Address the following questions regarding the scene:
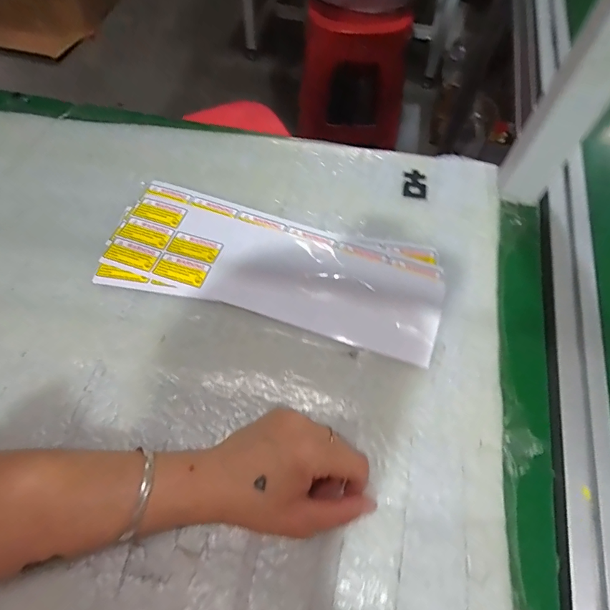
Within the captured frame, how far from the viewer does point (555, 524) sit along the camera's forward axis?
305 mm

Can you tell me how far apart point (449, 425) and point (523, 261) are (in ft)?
0.63

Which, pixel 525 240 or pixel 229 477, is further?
pixel 525 240

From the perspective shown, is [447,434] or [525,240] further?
[525,240]

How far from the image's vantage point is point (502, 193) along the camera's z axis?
442mm

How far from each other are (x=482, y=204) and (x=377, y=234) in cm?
12.3

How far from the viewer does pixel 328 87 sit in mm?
1295

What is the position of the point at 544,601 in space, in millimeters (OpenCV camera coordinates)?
(164, 203, 284)

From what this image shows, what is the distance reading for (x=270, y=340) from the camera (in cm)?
35.3

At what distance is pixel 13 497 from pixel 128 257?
8.41 inches

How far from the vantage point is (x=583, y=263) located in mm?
406

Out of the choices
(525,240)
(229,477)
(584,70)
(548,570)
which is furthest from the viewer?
(525,240)

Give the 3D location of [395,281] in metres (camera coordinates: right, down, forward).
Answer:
(0.084, -0.022, 0.382)

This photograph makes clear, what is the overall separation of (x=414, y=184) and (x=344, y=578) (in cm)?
36.8

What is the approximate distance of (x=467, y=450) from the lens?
0.32m

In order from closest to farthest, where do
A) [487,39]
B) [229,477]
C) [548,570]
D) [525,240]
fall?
[229,477]
[548,570]
[525,240]
[487,39]

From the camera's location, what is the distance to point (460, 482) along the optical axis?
0.30 meters

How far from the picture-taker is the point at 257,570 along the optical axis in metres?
0.28

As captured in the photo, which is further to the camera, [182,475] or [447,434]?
[447,434]

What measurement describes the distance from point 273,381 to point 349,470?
98 mm

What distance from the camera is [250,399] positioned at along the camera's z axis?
33.3 centimetres

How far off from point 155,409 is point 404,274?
0.25 metres

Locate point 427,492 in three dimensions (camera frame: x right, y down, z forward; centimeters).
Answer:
(8.9, 13.6, 30.0)
